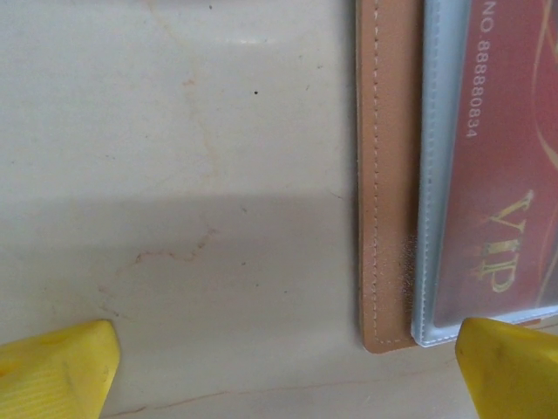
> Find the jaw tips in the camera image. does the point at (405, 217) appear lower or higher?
higher
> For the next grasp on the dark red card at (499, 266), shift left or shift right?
right
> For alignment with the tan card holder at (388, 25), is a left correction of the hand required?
no
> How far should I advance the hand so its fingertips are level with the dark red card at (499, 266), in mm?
8
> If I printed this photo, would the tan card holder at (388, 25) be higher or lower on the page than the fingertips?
higher
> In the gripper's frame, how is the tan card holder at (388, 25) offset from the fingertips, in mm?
right: 22, up: 76, forward: 15
